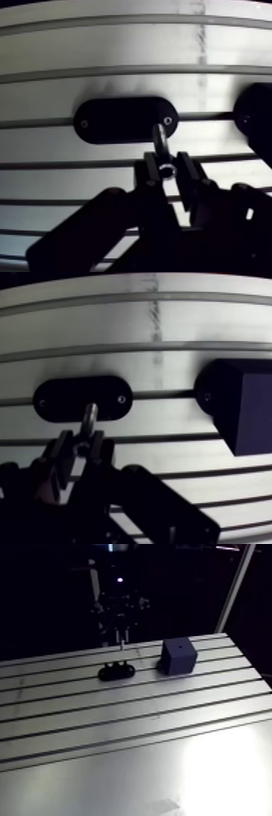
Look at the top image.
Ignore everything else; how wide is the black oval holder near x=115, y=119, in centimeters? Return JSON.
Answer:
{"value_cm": 4.5}
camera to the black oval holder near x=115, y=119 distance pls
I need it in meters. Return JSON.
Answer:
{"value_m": 0.272}
